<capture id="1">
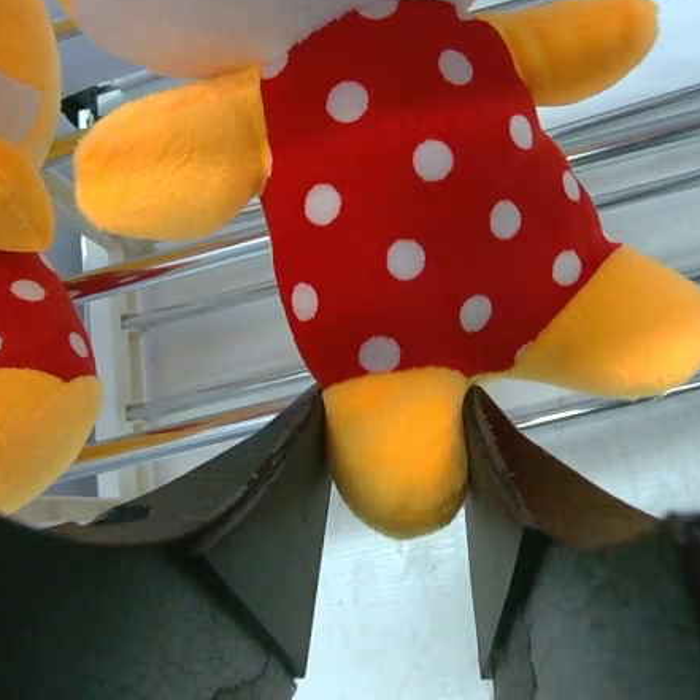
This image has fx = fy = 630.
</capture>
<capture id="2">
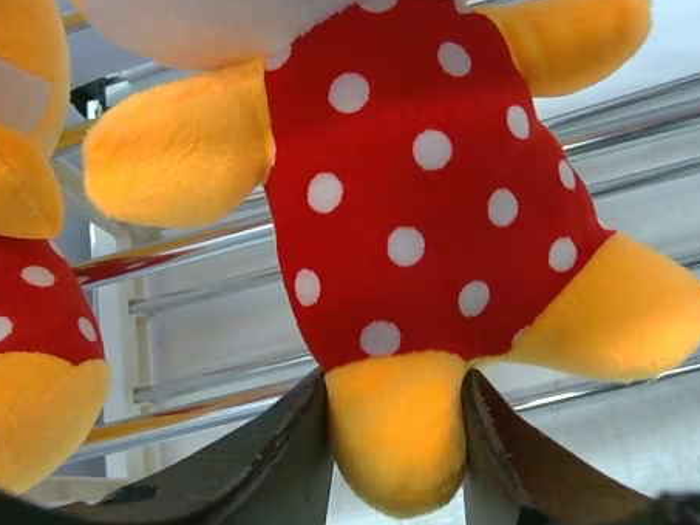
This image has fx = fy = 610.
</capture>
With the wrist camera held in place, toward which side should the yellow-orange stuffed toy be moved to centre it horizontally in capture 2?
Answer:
right
